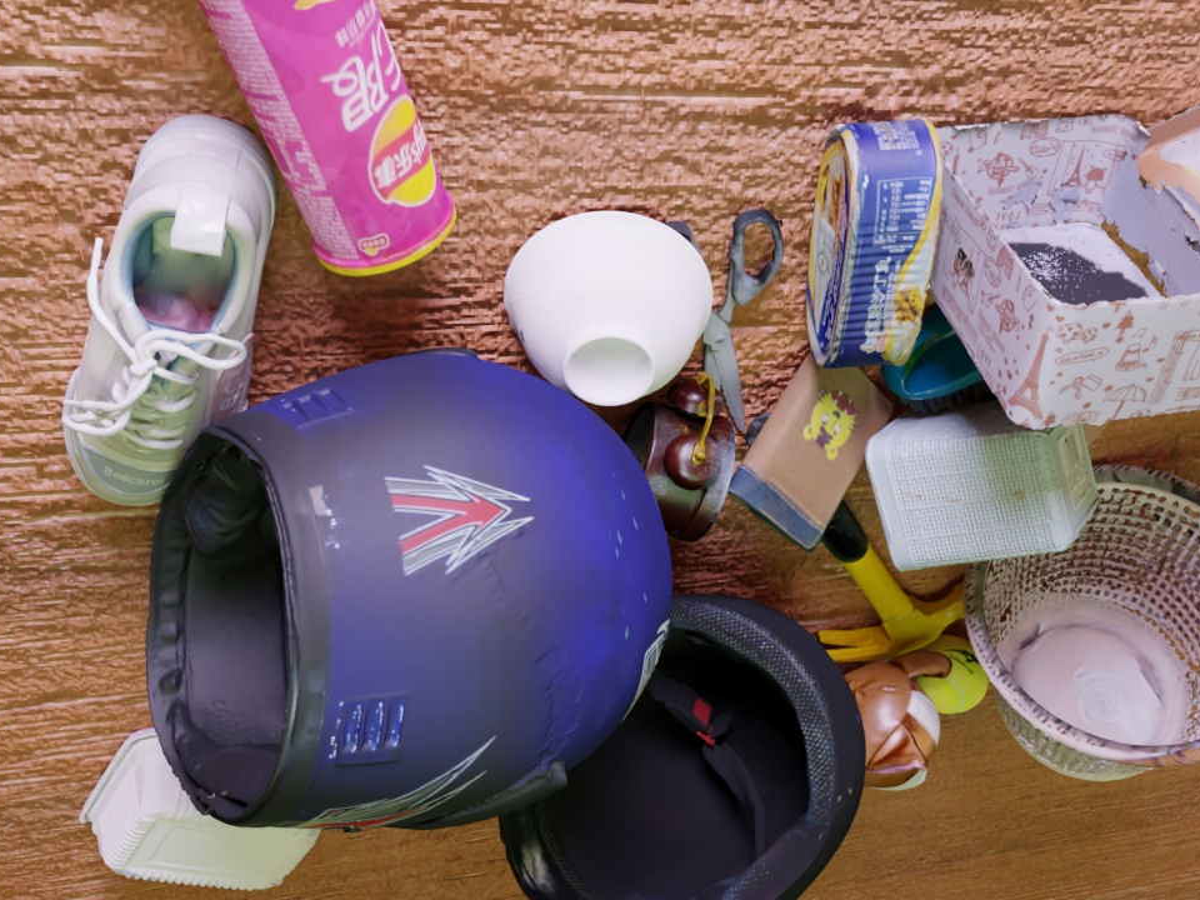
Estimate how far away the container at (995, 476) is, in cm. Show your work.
Edges: (876, 504), (1092, 464)
True size across the view ≈ 13.7 cm
Size in pixels = √((1092 - 876)² + (504 - 464)²) = 220 px
Focal length ≈ 1150 px
Distance = focal length × true size / size in pixels = 1150 × 13.7 / 220 = 71.6 cm
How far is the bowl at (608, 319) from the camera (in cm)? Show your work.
Edges: (503, 300), (713, 300)
True size across the view ≈ 11.5 cm
Size in pixels = 713 - 503 = 210 px
Distance = focal length × true size / size in pixels = 1150 × 11.5 / 210 = 63.0 cm
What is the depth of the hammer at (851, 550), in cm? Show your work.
Edges: (735, 492), (938, 640)
True size across the view ≈ 18.4 cm
Size in pixels = √((938 - 735)² + (640 - 492)²) = 251 px
Distance = focal length × true size / size in pixels = 1150 × 18.4 / 251 = 84.3 cm
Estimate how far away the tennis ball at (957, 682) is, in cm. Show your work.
Edges: (932, 642), (969, 710)
True size across the view ≈ 6.6 cm
Size in pixels = √((969 - 932)² + (710 - 642)²) = 77 px
Distance = focal length × true size / size in pixels = 1150 × 6.6 / 77 = 98.6 cm
